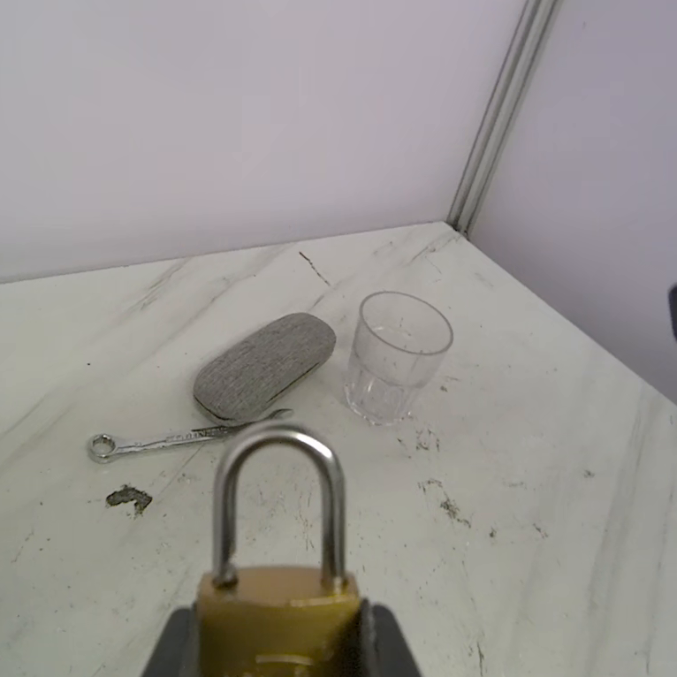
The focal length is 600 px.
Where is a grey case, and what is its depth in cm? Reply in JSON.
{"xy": [254, 371], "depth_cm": 51.2}
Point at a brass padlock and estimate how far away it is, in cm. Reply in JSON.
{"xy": [277, 614], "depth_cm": 8.8}
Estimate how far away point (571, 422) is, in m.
0.599
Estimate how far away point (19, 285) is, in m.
0.593
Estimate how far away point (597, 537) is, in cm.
49.0
